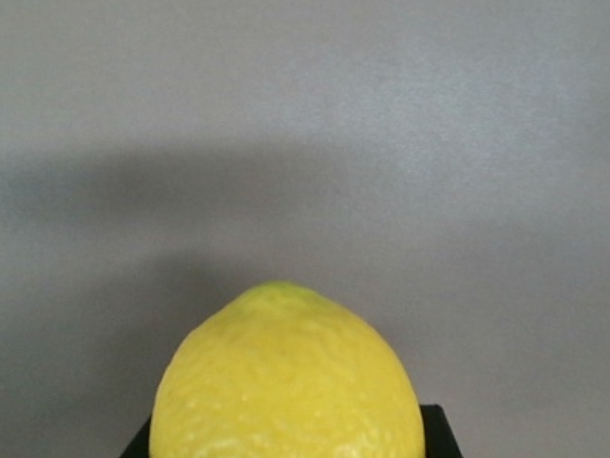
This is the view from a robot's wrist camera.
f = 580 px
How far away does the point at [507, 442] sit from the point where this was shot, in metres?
0.264 m.
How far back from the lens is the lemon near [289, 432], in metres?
0.115 m.
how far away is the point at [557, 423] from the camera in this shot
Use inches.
10.3 in.
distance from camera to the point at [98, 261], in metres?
0.247 m.
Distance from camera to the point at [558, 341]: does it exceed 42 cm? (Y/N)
N.
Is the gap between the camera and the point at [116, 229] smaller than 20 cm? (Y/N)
N.
